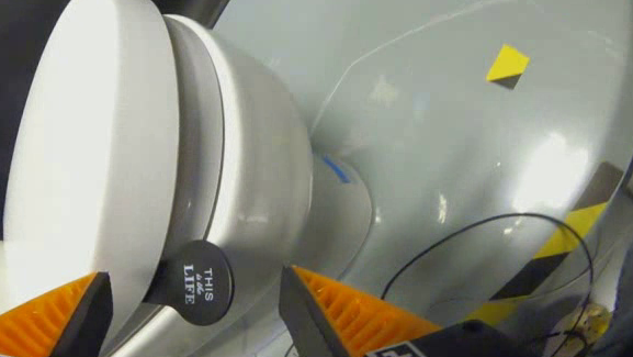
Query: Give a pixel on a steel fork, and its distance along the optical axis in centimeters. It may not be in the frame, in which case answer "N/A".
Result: N/A
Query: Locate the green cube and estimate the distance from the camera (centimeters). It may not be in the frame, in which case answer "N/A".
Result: N/A
Query: When you look at this photo, can you tell me which of the two, the spot at pixel <222, 22> or the spot at pixel <474, 49>, is positioned farther away from the camera that took it?
Result: The spot at pixel <222, 22> is farther.
